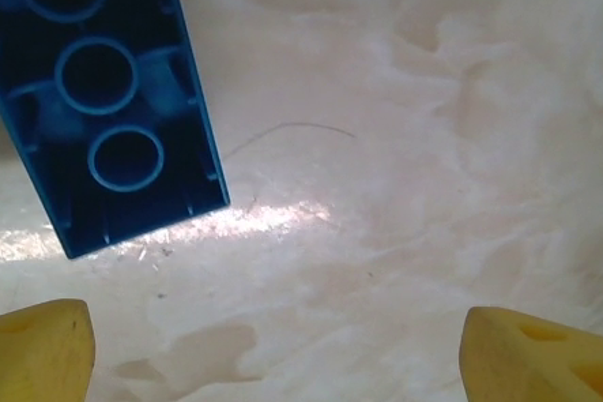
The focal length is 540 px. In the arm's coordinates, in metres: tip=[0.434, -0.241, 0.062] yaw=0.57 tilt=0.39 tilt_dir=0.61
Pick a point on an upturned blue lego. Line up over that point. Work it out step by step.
Upturned blue lego: at (64, 48)
Where the gripper would land: (210, 204)
Error right in the picture ≈ -0.027 m
Error up in the picture ≈ 0.047 m
Picture right, in the arm's axes = (cos(yaw), sin(yaw)) = (cos(0.57), sin(0.57)) = (0.842, 0.540)
Picture up, in the arm's axes = (-sin(yaw), cos(yaw)) = (-0.540, 0.842)
Move = error right · picture right + error up · picture up = -0.027 · (0.842, 0.540) + 0.047 · (-0.540, 0.842) = (-0.048, 0.025) m
New position = tip + move = (0.434, -0.241) + (-0.048, 0.025) = (0.386, -0.216) m
Length of the move = √((-0.048)² + 0.025²) = 0.054 m
Lined up to begin with (within 0.02 m)? 0.054 ≥ 0.02, so no
